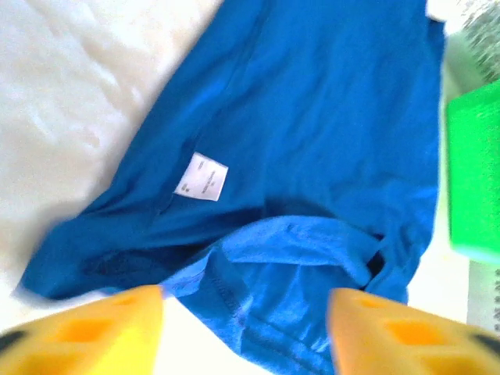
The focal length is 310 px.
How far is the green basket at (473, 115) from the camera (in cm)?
57.6
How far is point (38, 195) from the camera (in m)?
0.15
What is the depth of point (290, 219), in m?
0.23
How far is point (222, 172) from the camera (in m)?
0.21
